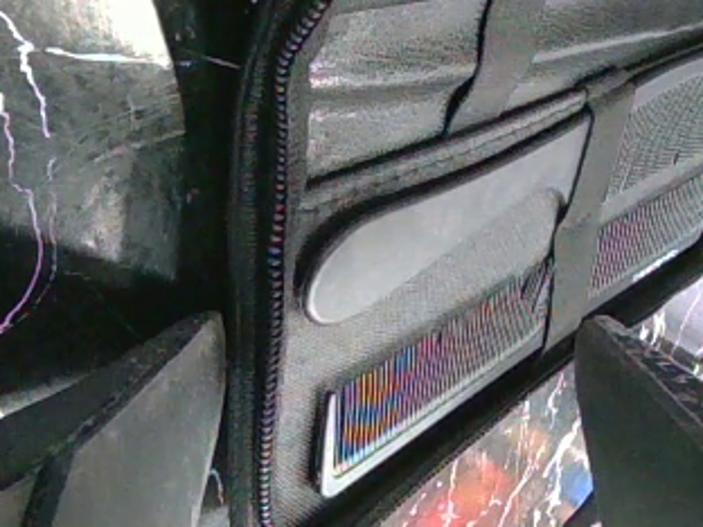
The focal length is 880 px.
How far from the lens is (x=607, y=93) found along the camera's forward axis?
0.203 m

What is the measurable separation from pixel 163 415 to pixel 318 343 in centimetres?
4.7

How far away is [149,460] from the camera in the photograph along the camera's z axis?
11.4 cm

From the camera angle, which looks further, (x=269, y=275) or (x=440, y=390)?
(x=440, y=390)

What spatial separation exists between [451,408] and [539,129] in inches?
2.72

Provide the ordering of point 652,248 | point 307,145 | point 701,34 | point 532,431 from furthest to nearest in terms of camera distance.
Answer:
point 532,431 → point 652,248 → point 701,34 → point 307,145

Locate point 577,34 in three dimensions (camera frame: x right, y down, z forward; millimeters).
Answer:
(48, -48, 180)

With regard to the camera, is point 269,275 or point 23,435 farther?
point 269,275

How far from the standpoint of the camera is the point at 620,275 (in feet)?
0.851

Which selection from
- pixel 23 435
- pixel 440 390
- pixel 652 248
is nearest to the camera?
pixel 23 435

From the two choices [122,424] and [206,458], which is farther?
[206,458]

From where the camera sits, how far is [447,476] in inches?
10.81

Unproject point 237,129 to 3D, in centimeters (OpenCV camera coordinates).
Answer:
(-1.7, -2.0, 12.9)

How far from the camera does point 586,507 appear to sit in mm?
457

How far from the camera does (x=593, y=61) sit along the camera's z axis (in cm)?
19.4

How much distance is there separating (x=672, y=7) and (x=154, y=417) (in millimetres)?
160

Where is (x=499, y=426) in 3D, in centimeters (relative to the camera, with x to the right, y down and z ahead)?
(4.9, 5.3, 28.8)

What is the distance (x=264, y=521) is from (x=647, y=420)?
0.290 feet

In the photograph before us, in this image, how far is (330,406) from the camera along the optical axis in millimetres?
170

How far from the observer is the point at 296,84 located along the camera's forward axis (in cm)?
12.3

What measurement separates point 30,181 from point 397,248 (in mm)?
72

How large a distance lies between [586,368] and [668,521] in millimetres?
45

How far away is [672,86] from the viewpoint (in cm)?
22.2
